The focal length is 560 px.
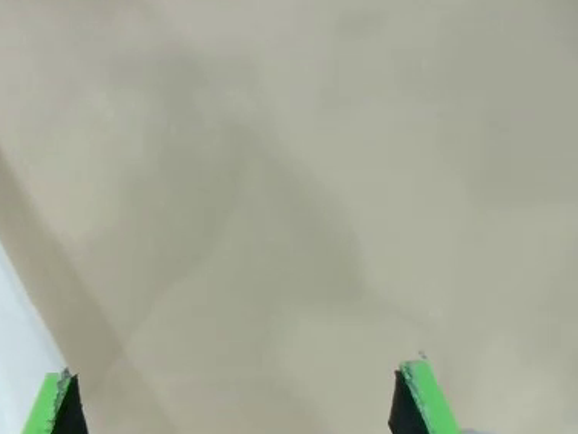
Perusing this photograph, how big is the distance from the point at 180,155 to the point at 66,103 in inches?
3.04

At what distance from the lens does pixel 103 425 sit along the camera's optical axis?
27.1cm

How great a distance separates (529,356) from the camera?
27.4cm

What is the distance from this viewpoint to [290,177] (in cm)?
29.0

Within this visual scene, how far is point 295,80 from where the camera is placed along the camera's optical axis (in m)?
0.297

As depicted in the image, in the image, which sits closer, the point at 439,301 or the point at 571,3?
the point at 439,301

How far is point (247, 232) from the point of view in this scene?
0.286 meters

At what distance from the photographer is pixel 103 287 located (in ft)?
0.927

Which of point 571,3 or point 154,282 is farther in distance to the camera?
point 571,3

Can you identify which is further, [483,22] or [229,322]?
[483,22]

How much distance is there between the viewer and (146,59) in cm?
30.2

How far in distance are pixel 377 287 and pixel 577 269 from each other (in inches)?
4.53

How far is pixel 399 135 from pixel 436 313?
0.312ft

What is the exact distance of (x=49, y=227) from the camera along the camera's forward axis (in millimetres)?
288

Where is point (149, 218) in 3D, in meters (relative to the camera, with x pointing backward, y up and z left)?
(-0.288, -0.001, 0.073)

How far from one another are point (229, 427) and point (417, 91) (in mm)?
205

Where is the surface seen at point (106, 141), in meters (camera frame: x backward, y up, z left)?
(-0.295, 0.042, 0.100)

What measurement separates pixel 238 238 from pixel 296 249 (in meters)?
0.030

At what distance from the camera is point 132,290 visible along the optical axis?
0.925 feet

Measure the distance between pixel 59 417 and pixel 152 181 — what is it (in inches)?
7.45

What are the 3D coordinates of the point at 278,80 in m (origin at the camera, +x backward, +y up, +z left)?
(-0.298, 0.074, 0.005)
